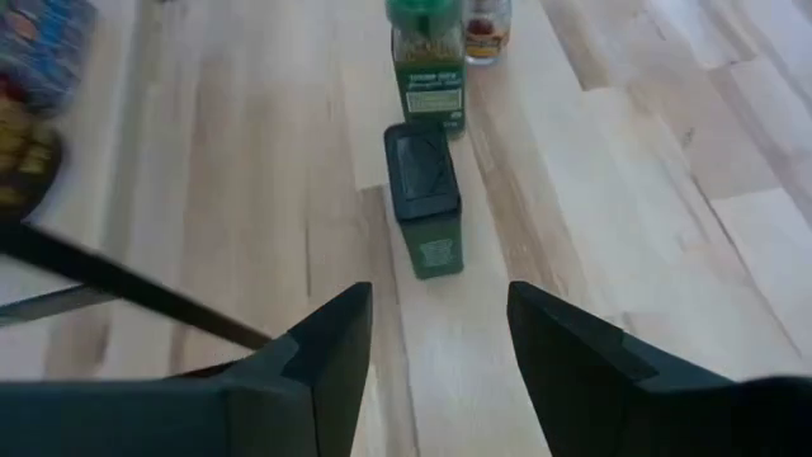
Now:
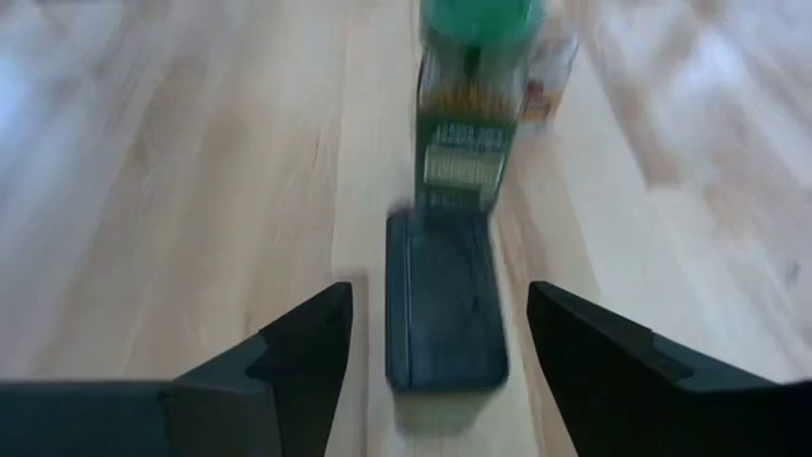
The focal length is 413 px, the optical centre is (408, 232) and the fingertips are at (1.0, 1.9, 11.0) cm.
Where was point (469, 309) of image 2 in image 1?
[437, 175]
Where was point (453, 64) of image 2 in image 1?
[411, 29]
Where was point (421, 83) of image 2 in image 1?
[393, 45]
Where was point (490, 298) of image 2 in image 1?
[450, 171]
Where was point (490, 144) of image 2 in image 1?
[448, 81]
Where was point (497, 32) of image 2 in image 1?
[436, 1]
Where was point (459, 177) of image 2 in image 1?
[433, 107]
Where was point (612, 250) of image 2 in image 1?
[556, 141]
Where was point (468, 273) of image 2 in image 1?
[435, 155]
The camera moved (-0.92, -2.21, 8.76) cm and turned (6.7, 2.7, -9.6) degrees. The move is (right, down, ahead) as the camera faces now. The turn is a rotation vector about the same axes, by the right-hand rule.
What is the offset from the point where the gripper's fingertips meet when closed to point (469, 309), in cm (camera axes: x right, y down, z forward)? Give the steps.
In image 1: (437, 175)
Lens distortion: small
Corrected for the turn = (437, 175) rotated by (-6.7, -2.7, 9.6) degrees = (422, 227)
Disparity in y = 227 - 309 = -82 px
Pixels from centre = 227 - 232 = -5 px
Depth = (focal length * move down - pixels from centre * move ahead) / disparity = (413 * (-2.21) - (-5) * 8.76) / (-82) = (-912.73 - (-43.8)) / (-82) = -868.93 / (-82) = 10.6 cm
Right of the camera = (x - centre x) * depth / focal length = (469 - 408) * 10.6 / 413 = 1.6 cm
Down from the camera = (y - centre y) * depth / focal length = (309 - 232) * 10.6 / 413 = 2.0 cm
From the fingertips = (right, down, depth) - fingertips = (1.6, 2.0, 10.6) - (1.0, 1.9, 11.0) = (0.6, 0.1, -0.4) cm
Would the fingertips close on that exact spot? yes
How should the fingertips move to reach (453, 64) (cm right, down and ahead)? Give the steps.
In image 1: (411, 29)
Lens distortion: small
Corrected for the turn = (411, 29) rotated by (-6.7, -2.7, 9.6) degrees = (420, 87)
Disparity in x = 420 - 453 = -33 px
Pixels from centre = 420 - 408 = 12 px
Depth = (focal length * move right - pixels from centre * move ahead) / disparity = (413 * (-0.92) - 12 * 8.76) / (-33) = (-379.96 - 105.12) / (-33) = -485.08 / (-33) = 14.7 cm
Right of the camera = (x - centre x) * depth / focal length = (453 - 408) * 14.7 / 413 = 1.6 cm
Down from the camera = (y - centre y) * depth / focal length = (64 - 232) * 14.7 / 413 = -6.0 cm
From the fingertips = (right, down, depth) - fingertips = (1.6, -6.0, 14.7) - (1.0, 1.9, 11.0) = (0.6, -7.9, 3.7) cm
Would the fingertips close on that exact spot? no
